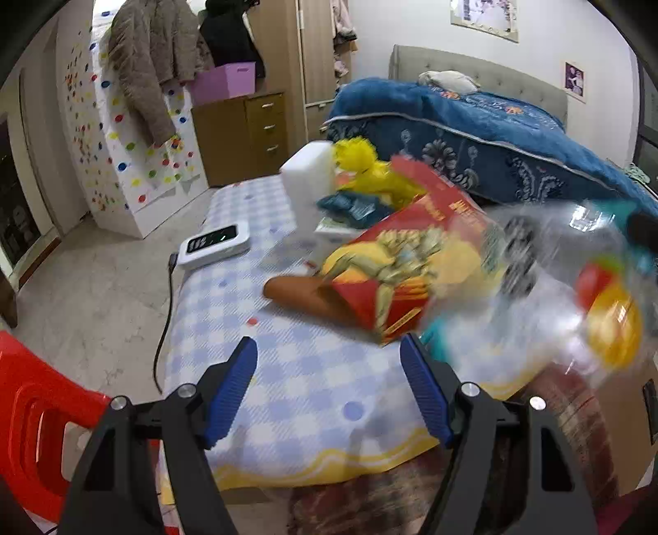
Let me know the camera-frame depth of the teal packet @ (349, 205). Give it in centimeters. About 23.6 cm from the camera.
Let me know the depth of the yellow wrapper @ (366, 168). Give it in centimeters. About 25.8 cm from the camera.
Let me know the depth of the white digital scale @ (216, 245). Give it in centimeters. About 28.2 cm from the camera.
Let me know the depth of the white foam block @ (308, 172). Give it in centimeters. About 23.2 cm from the camera.
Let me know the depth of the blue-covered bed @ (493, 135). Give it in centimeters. About 46.0 cm from the camera.
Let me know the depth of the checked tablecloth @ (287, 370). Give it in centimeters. About 18.4 cm from the camera.
